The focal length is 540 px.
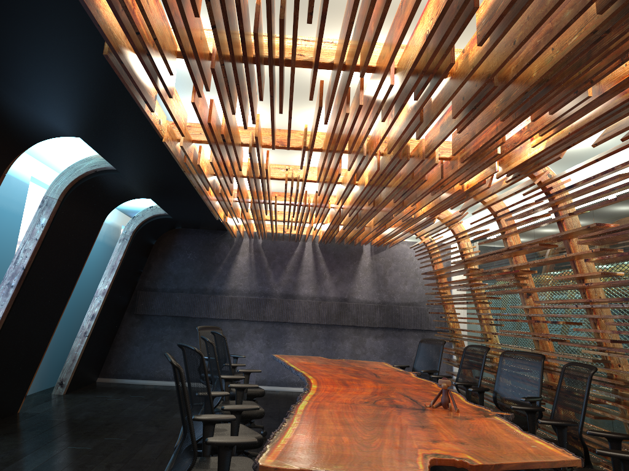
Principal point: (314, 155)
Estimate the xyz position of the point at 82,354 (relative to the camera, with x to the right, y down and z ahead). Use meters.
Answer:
(-3.92, 3.36, 9.07)

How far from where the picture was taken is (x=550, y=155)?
4.59 m

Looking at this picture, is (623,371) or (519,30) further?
(623,371)

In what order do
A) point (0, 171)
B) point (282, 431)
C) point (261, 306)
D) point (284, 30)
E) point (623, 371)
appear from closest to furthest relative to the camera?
point (284, 30) → point (282, 431) → point (623, 371) → point (0, 171) → point (261, 306)

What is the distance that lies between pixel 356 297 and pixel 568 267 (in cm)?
484

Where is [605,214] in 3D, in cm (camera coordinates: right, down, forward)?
(353, 73, 652)

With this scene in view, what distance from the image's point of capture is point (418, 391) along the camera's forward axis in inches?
212

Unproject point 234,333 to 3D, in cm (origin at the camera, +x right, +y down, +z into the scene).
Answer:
(-161, 358, 1080)

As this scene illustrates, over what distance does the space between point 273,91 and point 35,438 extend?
5194 mm

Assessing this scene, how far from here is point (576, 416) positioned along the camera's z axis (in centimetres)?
435

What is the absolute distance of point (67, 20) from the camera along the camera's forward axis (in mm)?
3071

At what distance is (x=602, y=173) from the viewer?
4.27 m

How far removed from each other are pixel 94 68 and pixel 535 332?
18.3 ft

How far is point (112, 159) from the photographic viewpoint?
597cm

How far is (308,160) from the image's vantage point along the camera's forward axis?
204 inches

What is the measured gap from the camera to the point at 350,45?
328 cm

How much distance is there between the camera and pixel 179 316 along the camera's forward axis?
10799 millimetres

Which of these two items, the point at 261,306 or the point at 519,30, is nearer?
the point at 519,30

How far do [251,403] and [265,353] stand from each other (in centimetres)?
533

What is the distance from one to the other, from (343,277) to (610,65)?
29.0 ft

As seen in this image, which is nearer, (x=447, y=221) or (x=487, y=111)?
(x=487, y=111)

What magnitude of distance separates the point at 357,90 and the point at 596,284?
2.74 m

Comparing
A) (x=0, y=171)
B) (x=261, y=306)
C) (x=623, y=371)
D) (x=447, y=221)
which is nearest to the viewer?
(x=623, y=371)
